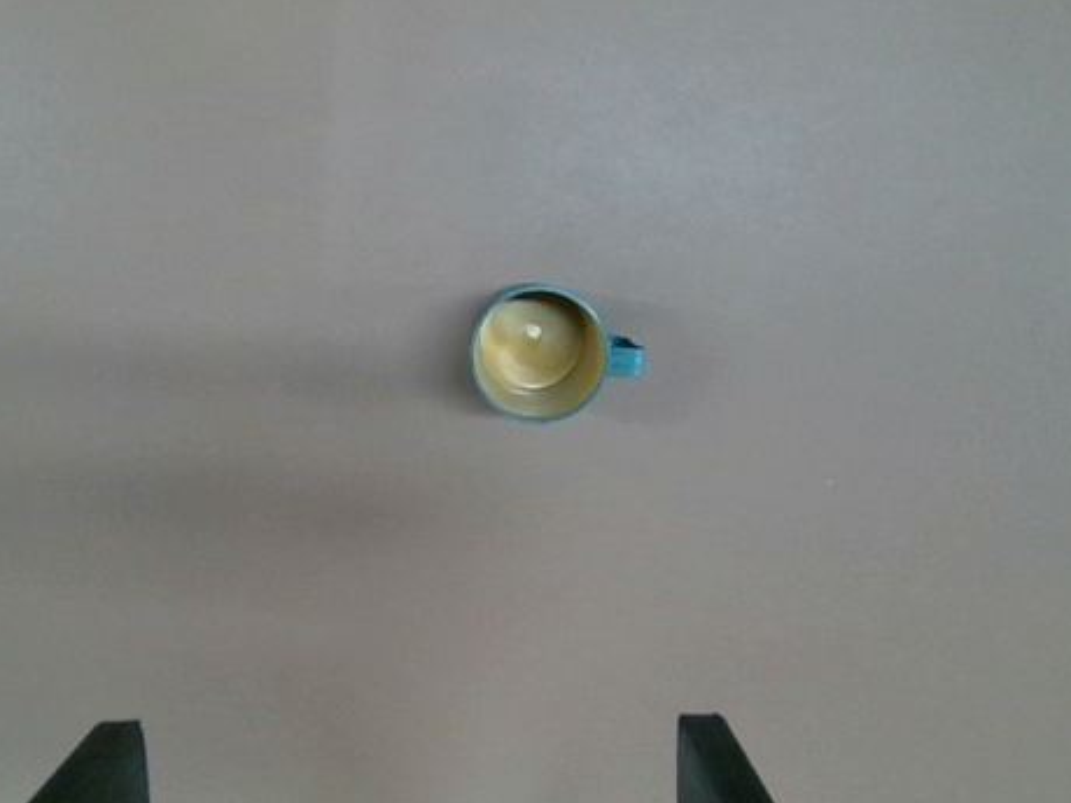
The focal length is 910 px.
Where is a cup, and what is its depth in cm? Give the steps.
Pixel: (547, 353)
Edge pixels: (485, 308), (593, 398)
Apparent size = √((593 - 485)² + (398 - 308)²) = 141 px
True size ≈ 9.8 cm
Distance from the camera = focal length · true size / apparent size = 910 · 9.8 / 141 = 63.2 cm
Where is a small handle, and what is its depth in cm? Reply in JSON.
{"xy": [624, 355], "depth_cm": 60.9}
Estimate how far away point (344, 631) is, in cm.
68.0
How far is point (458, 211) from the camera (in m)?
0.621
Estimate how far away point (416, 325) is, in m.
0.636
